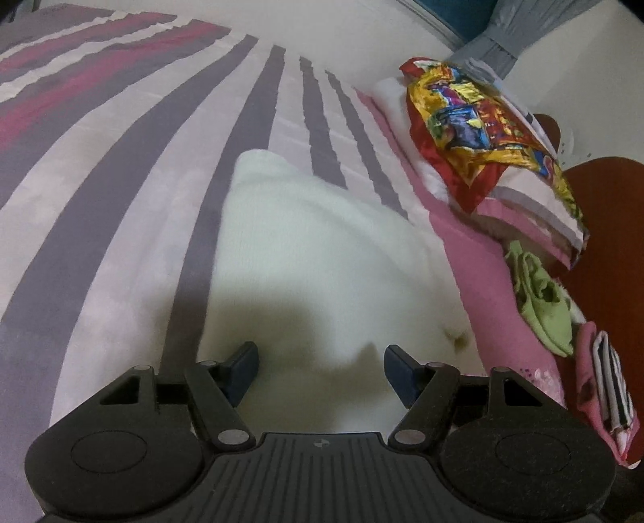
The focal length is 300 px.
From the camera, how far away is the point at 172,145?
0.240 m

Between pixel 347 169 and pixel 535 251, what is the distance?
0.570 meters

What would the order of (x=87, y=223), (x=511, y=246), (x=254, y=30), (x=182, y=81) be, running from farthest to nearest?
(x=254, y=30) → (x=511, y=246) → (x=182, y=81) → (x=87, y=223)

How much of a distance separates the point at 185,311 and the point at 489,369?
0.318 m

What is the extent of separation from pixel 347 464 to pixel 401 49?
1214 mm

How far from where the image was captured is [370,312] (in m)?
0.196

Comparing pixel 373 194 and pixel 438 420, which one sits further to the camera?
pixel 373 194

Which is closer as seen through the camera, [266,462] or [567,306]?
[266,462]

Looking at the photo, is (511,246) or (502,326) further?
(511,246)

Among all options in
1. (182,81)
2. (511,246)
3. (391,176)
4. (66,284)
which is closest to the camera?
(66,284)

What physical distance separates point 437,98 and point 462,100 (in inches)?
2.49

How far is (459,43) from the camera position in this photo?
2.753 ft

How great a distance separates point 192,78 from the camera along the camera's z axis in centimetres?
35.9

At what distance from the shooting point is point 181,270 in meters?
0.172

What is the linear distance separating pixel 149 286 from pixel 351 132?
1.633 feet

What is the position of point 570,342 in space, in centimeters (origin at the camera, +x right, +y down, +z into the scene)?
(53.0, 13.7, 46.9)

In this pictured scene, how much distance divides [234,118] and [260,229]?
227 millimetres

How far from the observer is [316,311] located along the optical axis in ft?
0.583

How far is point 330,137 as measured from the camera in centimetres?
44.9

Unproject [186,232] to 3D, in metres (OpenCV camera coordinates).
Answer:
(-0.093, -0.031, 0.190)

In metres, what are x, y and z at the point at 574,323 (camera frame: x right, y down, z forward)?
(0.564, 0.102, 0.490)

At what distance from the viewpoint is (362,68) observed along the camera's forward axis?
89.9cm

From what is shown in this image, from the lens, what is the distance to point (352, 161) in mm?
431
